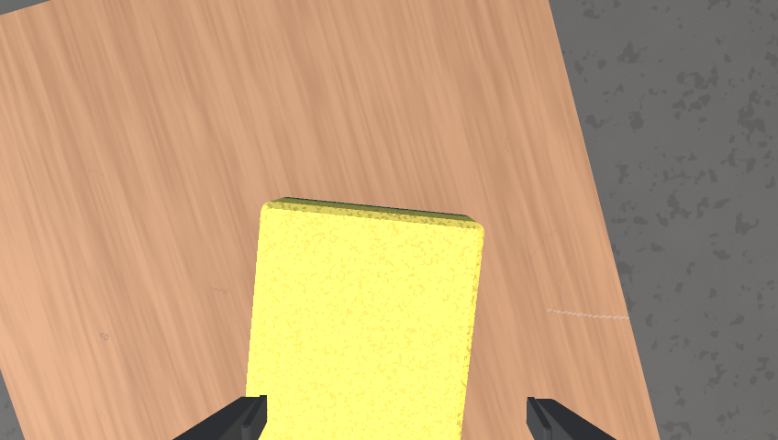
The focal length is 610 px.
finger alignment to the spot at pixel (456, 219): 1.8 cm right; 4.2 cm up
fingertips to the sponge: 1.0 cm left; 1.1 cm up; 3.9 cm forward
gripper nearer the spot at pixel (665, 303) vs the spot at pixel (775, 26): the spot at pixel (665, 303)
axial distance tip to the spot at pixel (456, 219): 4.3 cm
